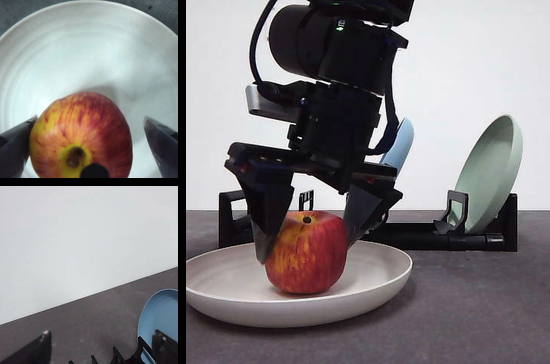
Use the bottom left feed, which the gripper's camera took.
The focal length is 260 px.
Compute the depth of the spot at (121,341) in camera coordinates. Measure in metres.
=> 0.689 m
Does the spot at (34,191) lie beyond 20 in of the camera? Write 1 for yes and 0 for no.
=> 1
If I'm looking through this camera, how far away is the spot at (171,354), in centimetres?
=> 10.2 cm
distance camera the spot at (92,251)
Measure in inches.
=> 34.3 in
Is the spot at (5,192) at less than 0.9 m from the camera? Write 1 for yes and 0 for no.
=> 1
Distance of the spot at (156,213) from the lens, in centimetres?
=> 87.6 cm
